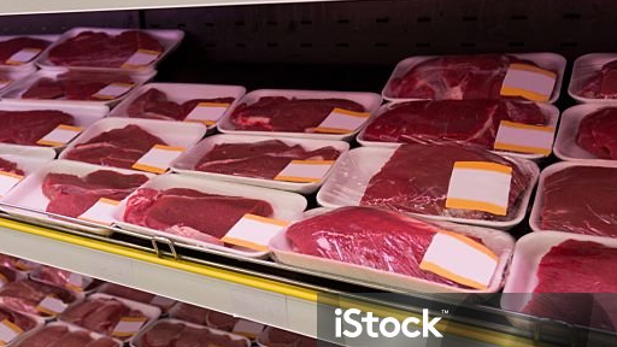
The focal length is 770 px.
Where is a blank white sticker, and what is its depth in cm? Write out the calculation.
Position in the image: (460, 259)
Edge pixels: (428, 248), (495, 271)
Size in pixels = sqrt((495 - 428)^2 + (271 - 248)^2) = 71 px
Physical size: about 5.8 cm
Depth = focal length * physical size / size in pixels = 770 * 5.8 / 71 = 62.9 cm
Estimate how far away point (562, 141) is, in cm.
76.1
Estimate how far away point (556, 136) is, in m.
0.764
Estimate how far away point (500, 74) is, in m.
0.837
